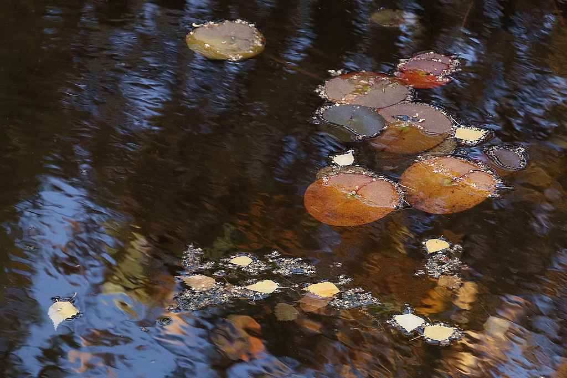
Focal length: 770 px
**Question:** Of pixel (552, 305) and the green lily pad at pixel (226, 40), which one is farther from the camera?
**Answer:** green lily pad at pixel (226, 40)

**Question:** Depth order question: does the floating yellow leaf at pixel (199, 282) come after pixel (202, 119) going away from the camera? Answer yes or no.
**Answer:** No.

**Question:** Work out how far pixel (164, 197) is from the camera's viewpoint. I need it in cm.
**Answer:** 101.9

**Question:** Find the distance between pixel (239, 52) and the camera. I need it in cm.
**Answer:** 125.5

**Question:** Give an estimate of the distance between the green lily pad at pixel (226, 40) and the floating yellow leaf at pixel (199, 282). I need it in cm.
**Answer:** 49.7

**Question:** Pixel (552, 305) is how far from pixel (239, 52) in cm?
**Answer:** 62.8

